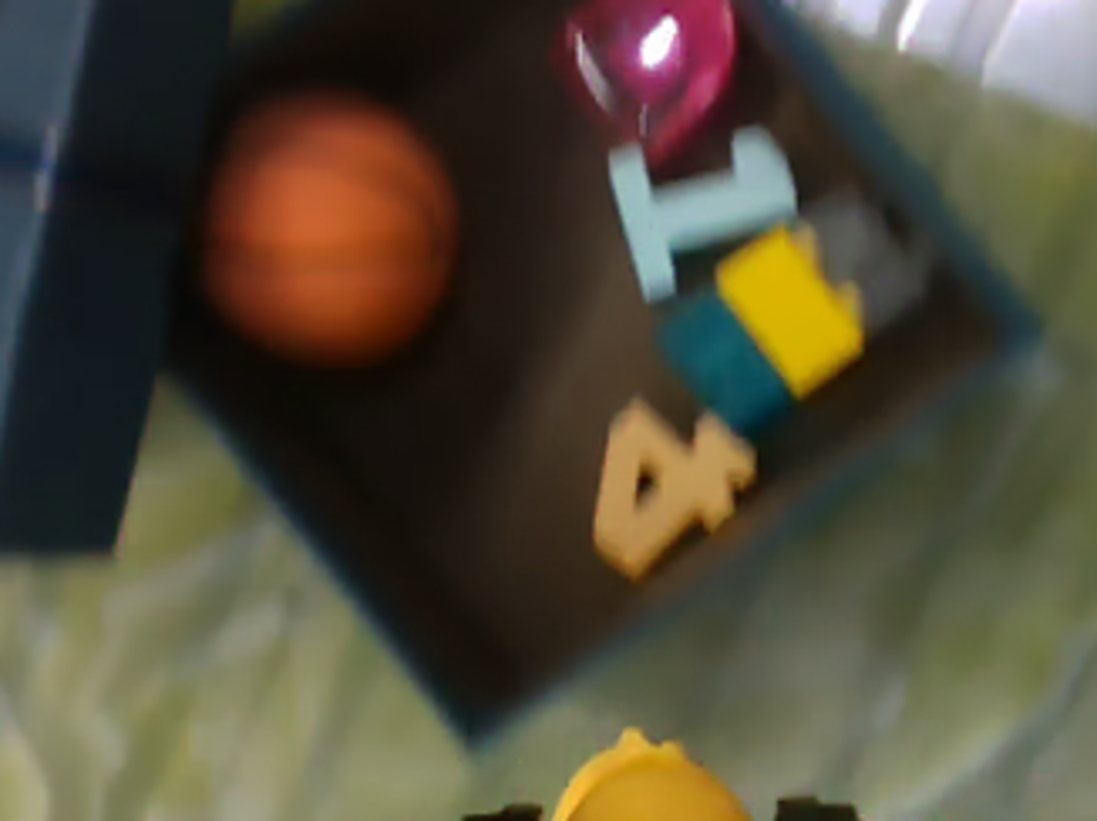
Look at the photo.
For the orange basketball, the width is 5.1 cm.
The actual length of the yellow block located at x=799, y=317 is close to 3.5 cm.
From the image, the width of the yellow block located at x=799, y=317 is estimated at 2.0 cm.
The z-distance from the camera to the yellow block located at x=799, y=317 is 34.1 cm.
